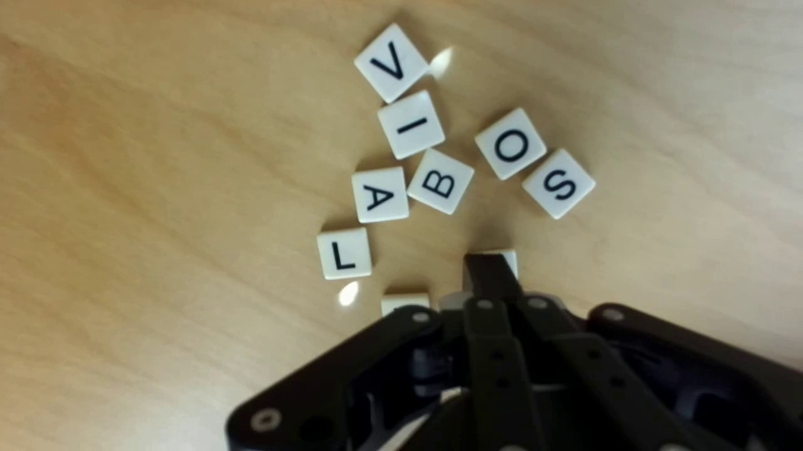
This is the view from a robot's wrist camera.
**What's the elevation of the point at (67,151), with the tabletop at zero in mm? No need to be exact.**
0 millimeters

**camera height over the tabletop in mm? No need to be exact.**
166 millimeters

